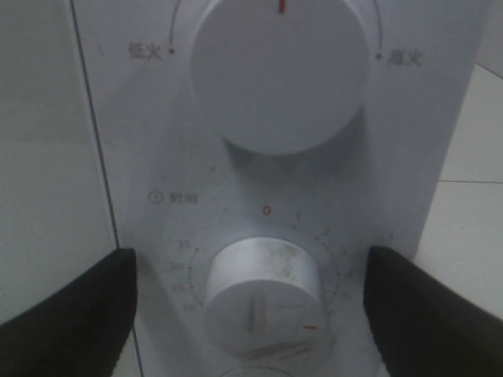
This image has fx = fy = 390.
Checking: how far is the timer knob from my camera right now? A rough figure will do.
4 inches

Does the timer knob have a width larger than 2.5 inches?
no

